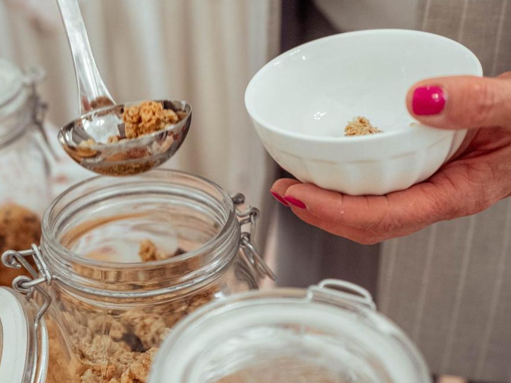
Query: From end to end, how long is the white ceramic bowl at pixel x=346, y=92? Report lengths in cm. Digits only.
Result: 12.0
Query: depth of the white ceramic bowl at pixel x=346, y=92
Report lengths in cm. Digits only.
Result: 60.5
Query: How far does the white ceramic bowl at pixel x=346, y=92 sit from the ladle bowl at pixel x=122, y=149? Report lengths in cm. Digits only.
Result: 12.7
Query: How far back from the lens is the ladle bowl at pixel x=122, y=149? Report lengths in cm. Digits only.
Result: 57.2
